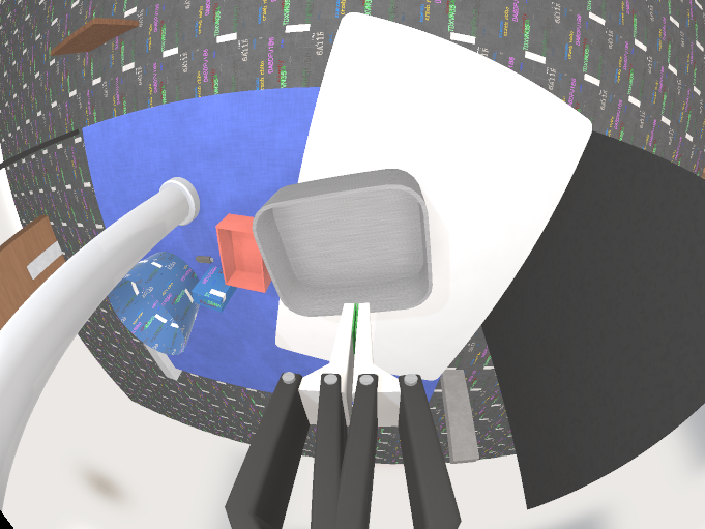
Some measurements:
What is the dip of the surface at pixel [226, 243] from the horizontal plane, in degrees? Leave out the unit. 89
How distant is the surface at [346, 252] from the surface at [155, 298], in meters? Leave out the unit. 0.354
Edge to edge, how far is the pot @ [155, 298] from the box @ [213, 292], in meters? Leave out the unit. 0.025
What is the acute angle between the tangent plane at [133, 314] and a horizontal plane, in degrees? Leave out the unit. 79
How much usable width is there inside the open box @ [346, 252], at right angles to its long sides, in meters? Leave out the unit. 0.194
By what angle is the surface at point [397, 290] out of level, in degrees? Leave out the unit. 90
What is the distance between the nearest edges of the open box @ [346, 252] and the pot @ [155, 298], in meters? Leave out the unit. 0.209
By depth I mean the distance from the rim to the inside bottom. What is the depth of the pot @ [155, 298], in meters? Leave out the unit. 0.131
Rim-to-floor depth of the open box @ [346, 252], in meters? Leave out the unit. 0.069
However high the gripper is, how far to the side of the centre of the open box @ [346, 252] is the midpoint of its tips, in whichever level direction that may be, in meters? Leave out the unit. 0.125
